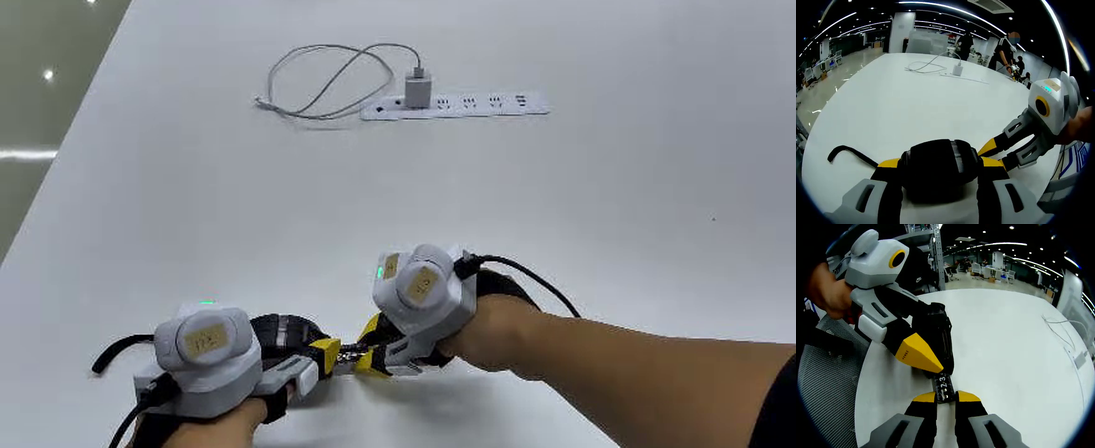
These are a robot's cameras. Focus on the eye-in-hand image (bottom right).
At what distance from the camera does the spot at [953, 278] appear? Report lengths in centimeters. Approximately 323.4 centimeters.
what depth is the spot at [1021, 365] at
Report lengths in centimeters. About 13.2 centimeters.
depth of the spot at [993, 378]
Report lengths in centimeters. The depth is 12.7 centimeters.
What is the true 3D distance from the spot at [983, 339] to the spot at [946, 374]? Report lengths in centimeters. Looks like 9.9 centimeters.
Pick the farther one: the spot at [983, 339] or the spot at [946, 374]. The spot at [983, 339], I'd say.
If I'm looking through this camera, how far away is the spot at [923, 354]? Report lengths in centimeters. Around 9.3 centimeters.
